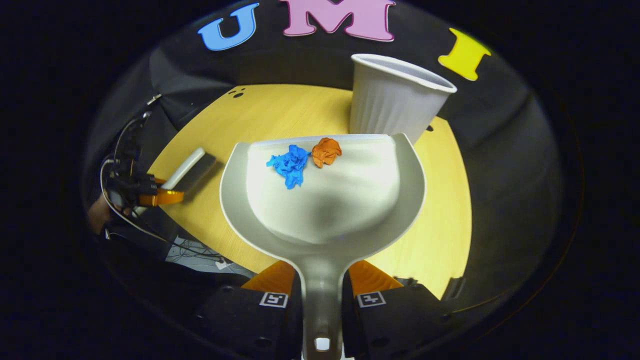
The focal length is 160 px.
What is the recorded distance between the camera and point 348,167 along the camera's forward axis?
0.176 meters

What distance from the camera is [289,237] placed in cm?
14.9

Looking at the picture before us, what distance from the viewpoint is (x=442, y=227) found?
0.255 metres

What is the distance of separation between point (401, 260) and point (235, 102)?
799 mm

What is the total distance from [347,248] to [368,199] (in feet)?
0.203

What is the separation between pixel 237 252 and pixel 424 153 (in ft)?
1.667

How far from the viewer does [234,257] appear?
0.823 feet

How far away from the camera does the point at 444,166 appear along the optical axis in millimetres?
329

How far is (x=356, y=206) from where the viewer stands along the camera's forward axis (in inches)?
6.32

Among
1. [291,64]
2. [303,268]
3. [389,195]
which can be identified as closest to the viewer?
[303,268]

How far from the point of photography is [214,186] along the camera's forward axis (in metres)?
0.331

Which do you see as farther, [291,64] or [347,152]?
[291,64]

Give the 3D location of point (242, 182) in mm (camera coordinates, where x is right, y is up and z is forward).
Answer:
(-89, 2, 166)

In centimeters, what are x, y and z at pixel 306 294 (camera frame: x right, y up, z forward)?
(-1.0, -8.5, 8.3)

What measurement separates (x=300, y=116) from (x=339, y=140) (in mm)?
326

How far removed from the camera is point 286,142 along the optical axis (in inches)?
7.26

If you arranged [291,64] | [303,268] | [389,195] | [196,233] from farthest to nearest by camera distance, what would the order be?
[291,64] → [196,233] → [389,195] → [303,268]

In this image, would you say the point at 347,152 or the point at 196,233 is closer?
the point at 347,152

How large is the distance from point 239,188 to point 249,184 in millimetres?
15

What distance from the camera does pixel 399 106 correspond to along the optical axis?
0.170 meters

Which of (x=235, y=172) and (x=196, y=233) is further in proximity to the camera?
(x=196, y=233)

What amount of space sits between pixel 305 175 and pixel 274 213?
0.058 meters

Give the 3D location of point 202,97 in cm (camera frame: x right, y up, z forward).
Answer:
(-62.8, 51.8, 54.5)
